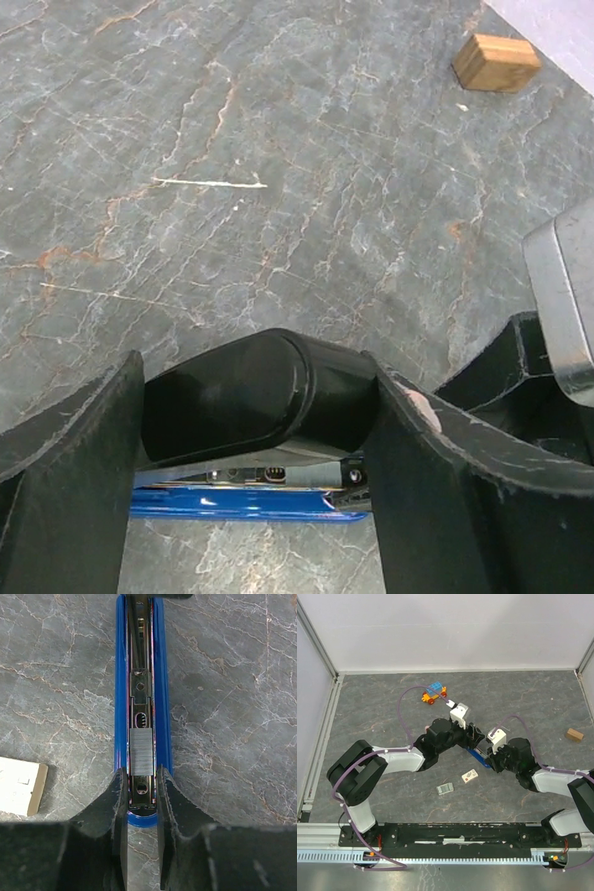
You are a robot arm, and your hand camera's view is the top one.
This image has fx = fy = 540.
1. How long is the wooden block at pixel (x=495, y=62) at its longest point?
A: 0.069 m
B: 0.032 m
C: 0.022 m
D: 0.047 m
A
